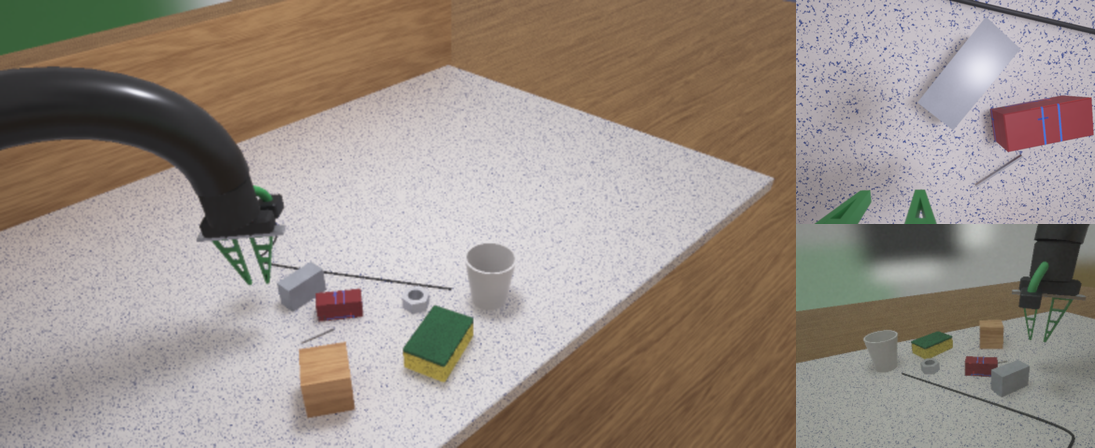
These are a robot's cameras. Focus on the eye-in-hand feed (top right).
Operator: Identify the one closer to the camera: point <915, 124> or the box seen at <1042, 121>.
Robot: box seen at <1042, 121>
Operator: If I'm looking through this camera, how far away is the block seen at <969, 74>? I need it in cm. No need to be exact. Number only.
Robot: 12
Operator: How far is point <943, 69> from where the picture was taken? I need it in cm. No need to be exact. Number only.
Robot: 16
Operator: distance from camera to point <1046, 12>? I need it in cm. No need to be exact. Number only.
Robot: 16
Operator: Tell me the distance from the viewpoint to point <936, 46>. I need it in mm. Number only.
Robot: 156
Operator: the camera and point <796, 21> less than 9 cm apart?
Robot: No.
